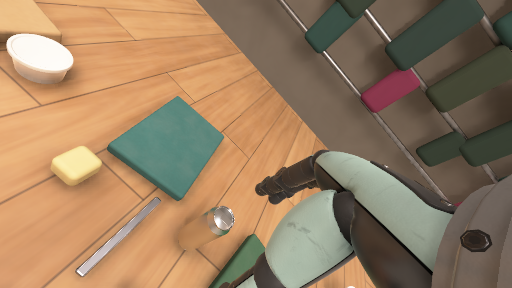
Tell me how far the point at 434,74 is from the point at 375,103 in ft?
1.667

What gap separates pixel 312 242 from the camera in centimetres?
7.1

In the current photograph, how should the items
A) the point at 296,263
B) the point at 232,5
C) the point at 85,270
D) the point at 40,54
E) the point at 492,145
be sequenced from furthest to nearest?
the point at 232,5, the point at 492,145, the point at 40,54, the point at 85,270, the point at 296,263

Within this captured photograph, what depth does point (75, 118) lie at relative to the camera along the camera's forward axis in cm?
46.0

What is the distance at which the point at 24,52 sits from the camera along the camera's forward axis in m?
0.411

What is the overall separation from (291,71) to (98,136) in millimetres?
1788

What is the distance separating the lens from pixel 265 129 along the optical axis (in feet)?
3.204

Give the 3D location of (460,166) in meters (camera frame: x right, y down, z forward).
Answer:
(1.805, 0.199, 1.865)

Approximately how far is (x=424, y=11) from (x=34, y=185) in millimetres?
2173

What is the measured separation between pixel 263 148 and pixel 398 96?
1.275 metres

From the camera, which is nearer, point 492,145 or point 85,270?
point 85,270

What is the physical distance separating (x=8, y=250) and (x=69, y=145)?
0.194 metres

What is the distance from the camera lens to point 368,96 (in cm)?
162.3

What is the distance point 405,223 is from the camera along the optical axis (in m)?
0.053

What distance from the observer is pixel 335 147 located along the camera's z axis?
2184mm

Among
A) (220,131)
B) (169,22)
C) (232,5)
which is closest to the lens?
(220,131)

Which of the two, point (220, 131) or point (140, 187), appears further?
point (220, 131)

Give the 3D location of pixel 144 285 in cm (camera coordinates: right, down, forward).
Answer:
(-20.5, 26.0, 38.8)

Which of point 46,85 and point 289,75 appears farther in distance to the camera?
point 289,75

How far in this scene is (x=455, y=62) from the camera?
1556mm

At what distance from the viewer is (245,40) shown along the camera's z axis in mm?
1997

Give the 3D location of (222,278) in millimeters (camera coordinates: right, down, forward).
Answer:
(-72, 289, 454)

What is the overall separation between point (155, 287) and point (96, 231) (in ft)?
0.493
